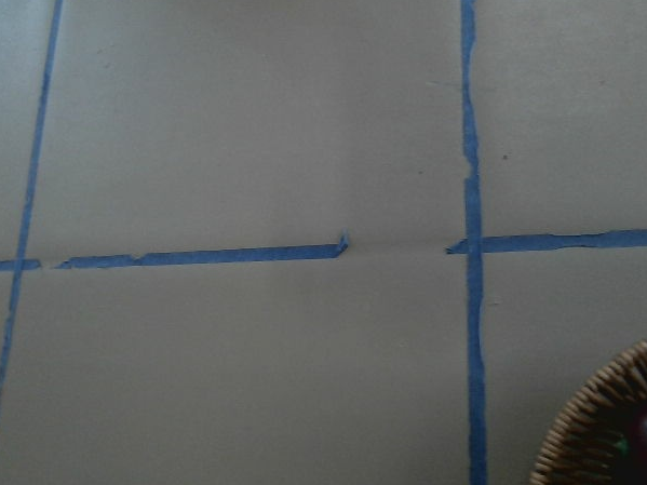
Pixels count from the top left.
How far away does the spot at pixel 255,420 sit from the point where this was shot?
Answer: roughly 34.9 cm
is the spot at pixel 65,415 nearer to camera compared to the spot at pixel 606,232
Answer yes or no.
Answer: no
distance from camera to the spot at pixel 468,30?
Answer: roughly 35.4 cm
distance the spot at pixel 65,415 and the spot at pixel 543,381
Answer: roughly 36.1 cm
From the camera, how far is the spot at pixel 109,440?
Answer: roughly 38.5 cm
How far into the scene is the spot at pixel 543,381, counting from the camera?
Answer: roughly 29.3 cm
